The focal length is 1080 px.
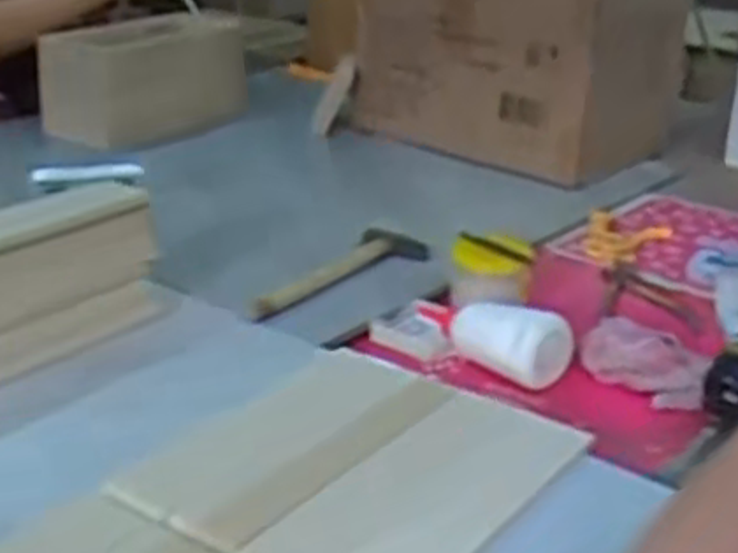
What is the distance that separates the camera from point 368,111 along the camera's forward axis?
157.0 centimetres

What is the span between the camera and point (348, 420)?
811mm

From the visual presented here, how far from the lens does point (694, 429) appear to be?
2.789ft

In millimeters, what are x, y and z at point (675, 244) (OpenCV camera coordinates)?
(346, -36, 1236)

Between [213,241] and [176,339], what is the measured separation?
0.502 feet

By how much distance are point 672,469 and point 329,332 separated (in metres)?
0.32

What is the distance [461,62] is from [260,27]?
2.245 ft

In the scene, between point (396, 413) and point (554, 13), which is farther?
point (554, 13)

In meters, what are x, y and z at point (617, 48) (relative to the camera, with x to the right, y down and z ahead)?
(0.327, -0.300, 1.435)

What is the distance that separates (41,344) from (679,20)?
1125mm

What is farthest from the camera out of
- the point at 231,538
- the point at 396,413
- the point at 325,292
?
the point at 325,292

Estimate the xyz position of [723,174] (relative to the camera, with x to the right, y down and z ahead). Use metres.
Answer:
(0.505, -0.146, 1.562)

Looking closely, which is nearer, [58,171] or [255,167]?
[58,171]

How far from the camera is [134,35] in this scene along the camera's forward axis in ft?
4.91

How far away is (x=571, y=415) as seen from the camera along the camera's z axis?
2.910ft

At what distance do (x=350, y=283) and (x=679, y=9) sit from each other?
0.83 m

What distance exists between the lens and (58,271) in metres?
0.88

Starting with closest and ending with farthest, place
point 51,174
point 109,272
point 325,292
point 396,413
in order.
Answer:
point 396,413 < point 109,272 < point 325,292 < point 51,174

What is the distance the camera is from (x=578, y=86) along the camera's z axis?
1.39 metres

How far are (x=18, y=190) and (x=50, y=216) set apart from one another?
434 mm

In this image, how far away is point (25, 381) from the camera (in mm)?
839

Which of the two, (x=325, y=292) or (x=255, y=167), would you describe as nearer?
(x=325, y=292)

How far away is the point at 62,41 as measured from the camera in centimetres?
147.5
